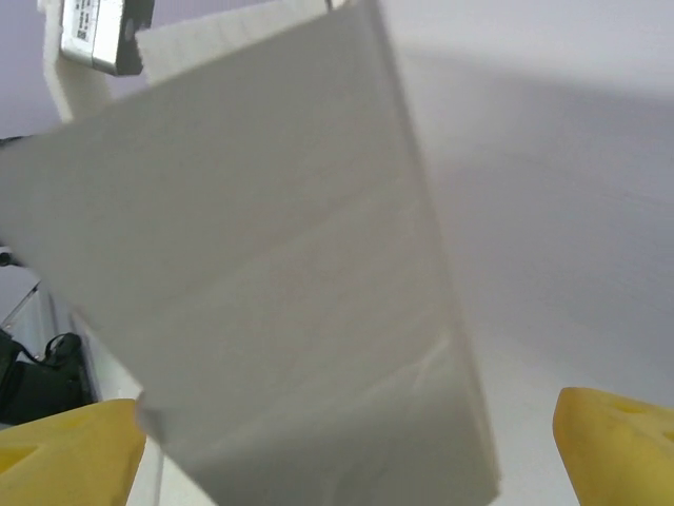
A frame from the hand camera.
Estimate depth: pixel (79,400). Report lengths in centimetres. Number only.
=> 44.8
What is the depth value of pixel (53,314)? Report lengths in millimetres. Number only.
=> 552
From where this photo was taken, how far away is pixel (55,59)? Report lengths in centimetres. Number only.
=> 15.1
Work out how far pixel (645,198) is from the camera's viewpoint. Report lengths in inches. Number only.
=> 9.8
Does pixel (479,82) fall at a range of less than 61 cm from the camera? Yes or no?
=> yes
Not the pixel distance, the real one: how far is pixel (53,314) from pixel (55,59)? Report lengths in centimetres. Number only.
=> 51.4
